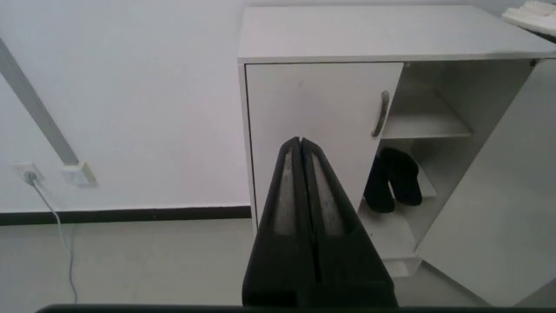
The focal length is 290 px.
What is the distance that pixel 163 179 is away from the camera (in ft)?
3.39

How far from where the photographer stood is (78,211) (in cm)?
112.2

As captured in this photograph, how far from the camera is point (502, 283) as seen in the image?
30.17 inches

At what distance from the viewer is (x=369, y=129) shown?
0.55 m

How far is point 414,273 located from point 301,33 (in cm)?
96.5

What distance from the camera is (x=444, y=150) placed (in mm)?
789

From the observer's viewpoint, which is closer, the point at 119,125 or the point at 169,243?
the point at 119,125

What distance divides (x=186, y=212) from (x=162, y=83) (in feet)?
1.84

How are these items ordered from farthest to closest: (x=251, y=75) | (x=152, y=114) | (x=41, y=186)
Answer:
(x=41, y=186)
(x=152, y=114)
(x=251, y=75)

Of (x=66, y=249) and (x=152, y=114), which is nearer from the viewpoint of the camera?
(x=152, y=114)

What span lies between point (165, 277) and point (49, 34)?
81.5cm

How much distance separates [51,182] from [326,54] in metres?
1.08

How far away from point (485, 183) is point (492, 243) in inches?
7.35

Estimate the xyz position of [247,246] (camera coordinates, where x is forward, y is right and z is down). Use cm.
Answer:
(110.2, -11.3, 33.5)

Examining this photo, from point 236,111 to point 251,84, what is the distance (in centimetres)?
39.3

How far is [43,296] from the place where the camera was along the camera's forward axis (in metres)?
0.98

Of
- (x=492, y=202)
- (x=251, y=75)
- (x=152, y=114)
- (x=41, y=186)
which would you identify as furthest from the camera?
(x=41, y=186)

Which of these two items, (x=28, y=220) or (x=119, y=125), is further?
(x=28, y=220)

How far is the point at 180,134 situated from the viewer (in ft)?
2.95

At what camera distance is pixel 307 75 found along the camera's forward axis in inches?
18.18

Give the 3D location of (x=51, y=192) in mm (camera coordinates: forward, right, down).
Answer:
(1052, -836, 122)

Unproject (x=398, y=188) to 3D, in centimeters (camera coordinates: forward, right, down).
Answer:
(82.9, 35.6, 8.3)

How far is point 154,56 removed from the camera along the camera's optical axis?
28.90 inches
